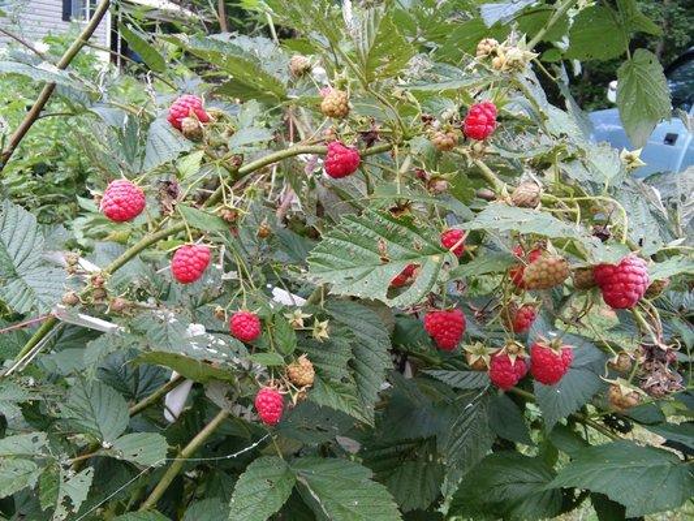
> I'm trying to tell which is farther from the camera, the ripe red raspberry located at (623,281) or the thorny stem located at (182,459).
The thorny stem
